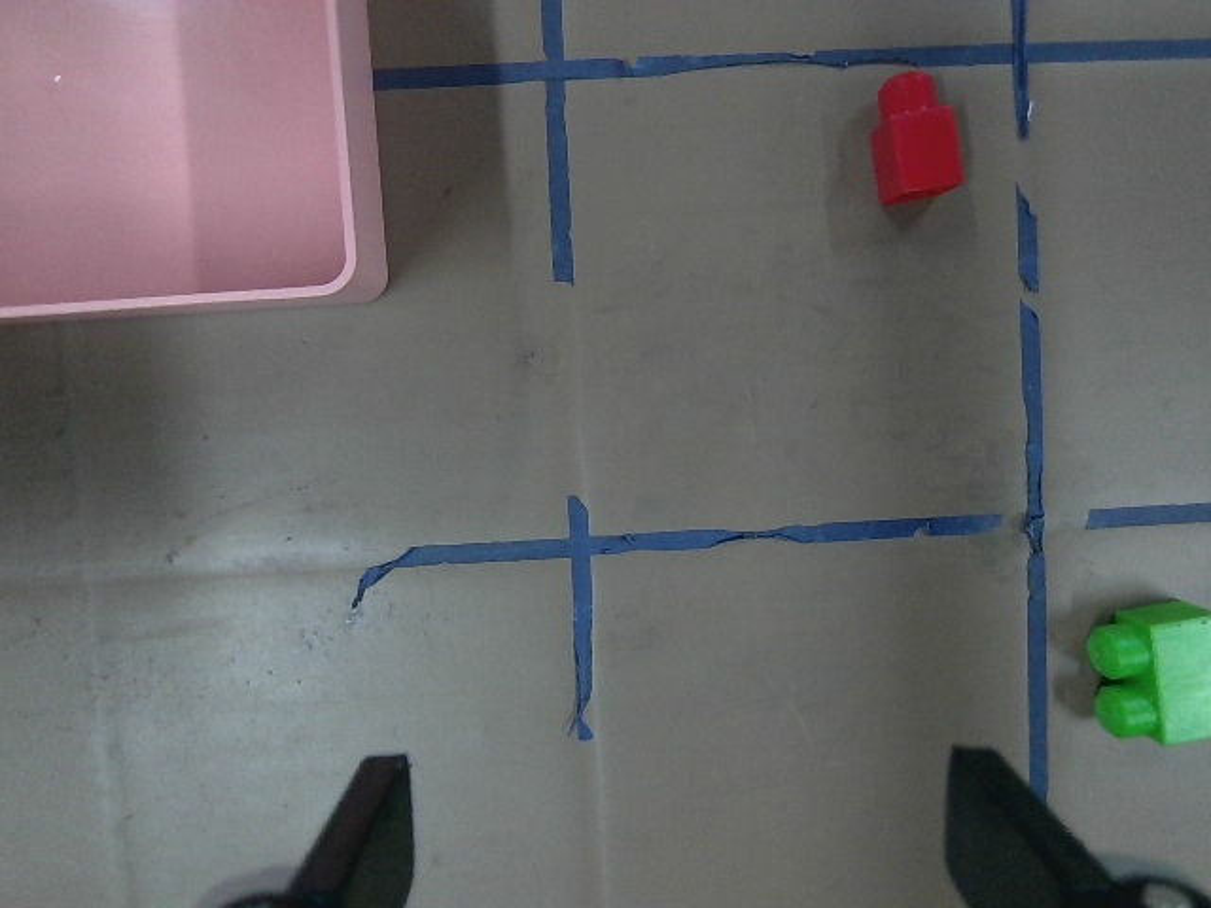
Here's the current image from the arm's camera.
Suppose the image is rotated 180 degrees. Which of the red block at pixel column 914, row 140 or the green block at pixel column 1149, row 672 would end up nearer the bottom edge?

The red block.

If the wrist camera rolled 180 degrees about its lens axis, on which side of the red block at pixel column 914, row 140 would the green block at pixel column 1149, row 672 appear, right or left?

Left.

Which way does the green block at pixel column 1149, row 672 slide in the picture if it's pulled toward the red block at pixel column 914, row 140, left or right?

Left.

